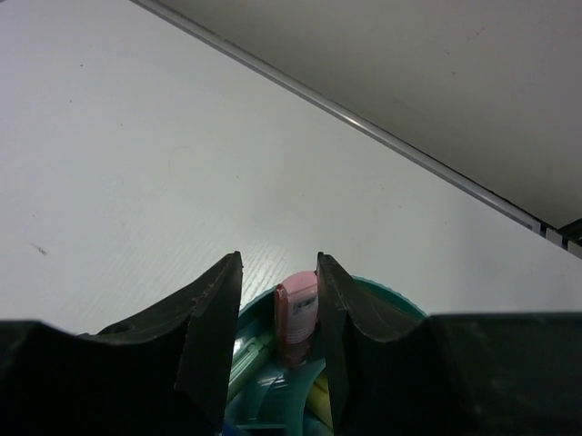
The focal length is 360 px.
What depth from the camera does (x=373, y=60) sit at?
398mm

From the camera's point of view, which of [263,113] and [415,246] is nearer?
[415,246]

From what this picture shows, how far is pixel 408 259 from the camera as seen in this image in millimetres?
332

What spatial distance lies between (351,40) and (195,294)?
37.6cm

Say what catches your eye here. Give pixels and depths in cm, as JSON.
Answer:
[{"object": "pink marker", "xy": [298, 313], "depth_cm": 17.8}]

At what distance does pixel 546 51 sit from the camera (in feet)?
1.040

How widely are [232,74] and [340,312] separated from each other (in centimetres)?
35.8

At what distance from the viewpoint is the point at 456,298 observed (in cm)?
32.5

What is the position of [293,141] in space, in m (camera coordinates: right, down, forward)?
(-0.001, -0.079, 0.363)

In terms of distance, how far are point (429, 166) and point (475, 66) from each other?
0.388ft

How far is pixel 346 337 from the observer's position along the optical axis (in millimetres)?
71

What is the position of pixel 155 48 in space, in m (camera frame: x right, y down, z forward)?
(-0.148, -0.180, 0.375)

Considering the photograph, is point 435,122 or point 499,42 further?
point 435,122

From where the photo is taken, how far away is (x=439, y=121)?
0.418 meters

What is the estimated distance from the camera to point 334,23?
38.6 cm

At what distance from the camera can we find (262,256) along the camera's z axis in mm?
297

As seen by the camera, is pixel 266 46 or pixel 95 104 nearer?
pixel 95 104

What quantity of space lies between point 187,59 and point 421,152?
0.300 metres
